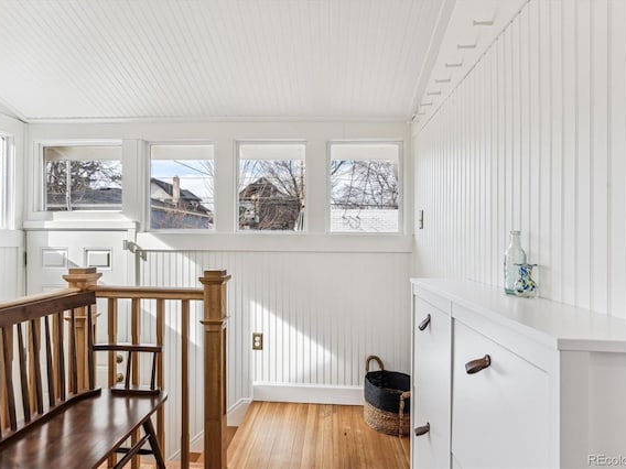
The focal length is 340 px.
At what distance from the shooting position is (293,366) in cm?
266

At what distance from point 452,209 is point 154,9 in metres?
1.94

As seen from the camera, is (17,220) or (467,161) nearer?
(467,161)

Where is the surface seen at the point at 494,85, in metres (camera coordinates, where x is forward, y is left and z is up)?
(1.40, -0.73, 0.60)

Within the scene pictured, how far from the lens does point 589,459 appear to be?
24.3 inches

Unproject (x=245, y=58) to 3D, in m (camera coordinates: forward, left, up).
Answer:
(2.13, 0.43, 1.10)

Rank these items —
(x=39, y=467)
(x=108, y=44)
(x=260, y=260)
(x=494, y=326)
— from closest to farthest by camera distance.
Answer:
1. (x=494, y=326)
2. (x=39, y=467)
3. (x=108, y=44)
4. (x=260, y=260)

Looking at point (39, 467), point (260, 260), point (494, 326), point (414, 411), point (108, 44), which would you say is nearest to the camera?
point (494, 326)

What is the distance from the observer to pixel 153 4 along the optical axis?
5.94 ft

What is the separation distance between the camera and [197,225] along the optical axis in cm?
280

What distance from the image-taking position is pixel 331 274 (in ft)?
8.82

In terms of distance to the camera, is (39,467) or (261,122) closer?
(39,467)

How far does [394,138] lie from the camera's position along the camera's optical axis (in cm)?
270

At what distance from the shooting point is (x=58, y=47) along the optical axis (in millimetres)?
2094

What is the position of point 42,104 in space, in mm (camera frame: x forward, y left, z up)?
(2595, 2093, 1009)

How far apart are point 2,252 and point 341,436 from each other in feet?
9.45

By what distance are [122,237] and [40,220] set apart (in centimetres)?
73

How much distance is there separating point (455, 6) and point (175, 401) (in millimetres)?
3146

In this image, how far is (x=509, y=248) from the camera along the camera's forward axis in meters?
1.16

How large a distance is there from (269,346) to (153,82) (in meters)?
2.11

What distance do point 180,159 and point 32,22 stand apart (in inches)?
46.9

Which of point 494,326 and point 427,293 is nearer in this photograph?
point 494,326

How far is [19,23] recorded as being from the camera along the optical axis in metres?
1.95
